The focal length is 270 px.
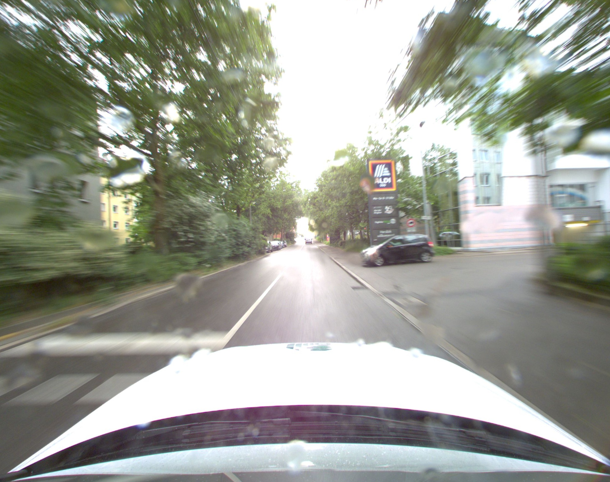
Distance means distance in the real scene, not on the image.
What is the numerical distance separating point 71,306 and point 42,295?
59 cm

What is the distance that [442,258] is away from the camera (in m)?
15.9

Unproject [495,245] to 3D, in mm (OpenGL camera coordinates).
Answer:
(14261, -321, -20312)

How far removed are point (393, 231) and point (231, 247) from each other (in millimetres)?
12333

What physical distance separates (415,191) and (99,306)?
69.1ft

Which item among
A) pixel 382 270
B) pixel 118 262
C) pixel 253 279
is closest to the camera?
pixel 118 262

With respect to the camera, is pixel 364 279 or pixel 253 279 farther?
pixel 253 279

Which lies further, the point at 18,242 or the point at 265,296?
the point at 265,296

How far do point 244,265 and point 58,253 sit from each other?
1273 centimetres

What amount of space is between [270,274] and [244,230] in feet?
33.9

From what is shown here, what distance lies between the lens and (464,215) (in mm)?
20479

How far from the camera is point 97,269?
6.86 metres

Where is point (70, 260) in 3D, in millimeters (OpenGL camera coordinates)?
(-5088, -420, -5870)

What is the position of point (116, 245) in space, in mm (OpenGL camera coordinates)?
(-4891, -126, -7029)

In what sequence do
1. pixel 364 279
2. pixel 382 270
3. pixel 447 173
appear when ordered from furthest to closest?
pixel 447 173 > pixel 382 270 > pixel 364 279

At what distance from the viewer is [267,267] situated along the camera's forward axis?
16.3m

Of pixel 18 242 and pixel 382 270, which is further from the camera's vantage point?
pixel 382 270

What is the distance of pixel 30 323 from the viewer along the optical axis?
499 cm

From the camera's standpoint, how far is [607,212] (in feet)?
33.5

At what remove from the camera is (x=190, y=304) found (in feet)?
22.4

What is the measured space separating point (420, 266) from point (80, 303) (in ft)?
39.7

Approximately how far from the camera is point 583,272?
5.48 m

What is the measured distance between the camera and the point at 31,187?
16.2 m
